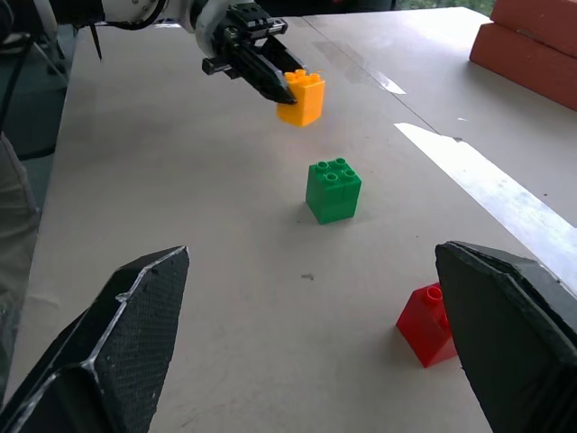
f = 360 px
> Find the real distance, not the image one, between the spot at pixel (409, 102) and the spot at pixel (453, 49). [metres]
The distance of the spot at pixel (409, 102) from the spot at pixel (453, 49) is about 0.225 metres.
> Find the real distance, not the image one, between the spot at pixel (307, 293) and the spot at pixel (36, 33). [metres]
The distance of the spot at pixel (307, 293) from the spot at pixel (36, 33) is about 0.293 metres.
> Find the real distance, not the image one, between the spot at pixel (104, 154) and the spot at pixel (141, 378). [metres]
The distance of the spot at pixel (104, 154) from the spot at pixel (141, 378) is about 0.316 metres.
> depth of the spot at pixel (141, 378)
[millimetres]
The estimated depth of the spot at pixel (141, 378) from the camera is 69 millimetres.
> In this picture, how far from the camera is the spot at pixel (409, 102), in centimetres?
The estimated depth of the spot at pixel (409, 102) from the camera is 43.0 centimetres.
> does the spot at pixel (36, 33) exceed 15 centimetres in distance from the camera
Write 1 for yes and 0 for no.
1
